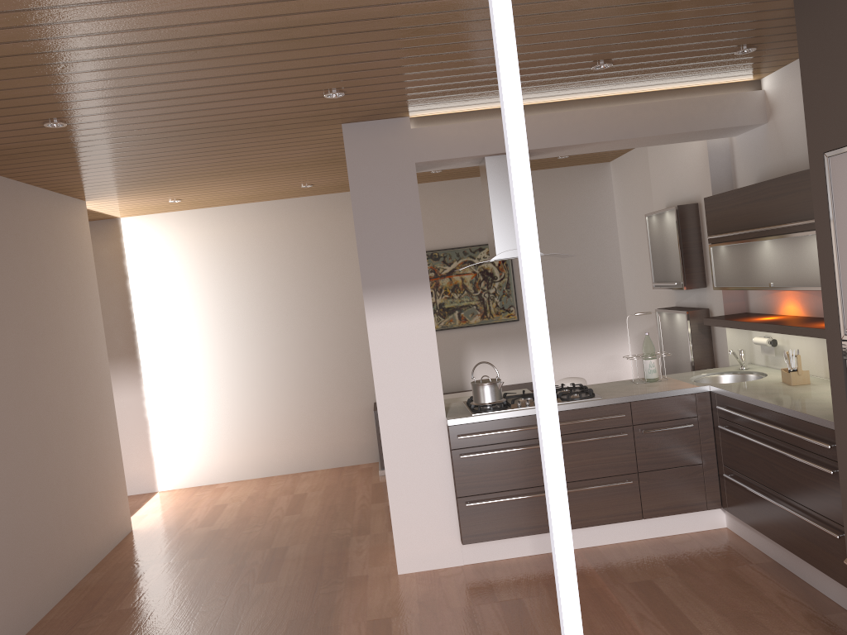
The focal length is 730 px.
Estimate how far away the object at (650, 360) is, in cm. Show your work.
Edges: (646, 332), (652, 381)
True span ≈ 32.2 cm
Apparent span = sqrt((652 - 646)^2 + (381 - 332)^2) = 49 px
Depth = focal length * true span / apparent span = 730 * 32.2 / 49 = 479.7 cm
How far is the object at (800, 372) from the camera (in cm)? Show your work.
Edges: (798, 353), (798, 385)
True span ≈ 18.1 cm
Apparent span = 385 - 353 = 32 px
Depth = focal length * true span / apparent span = 730 * 18.1 / 32 = 412.9 cm
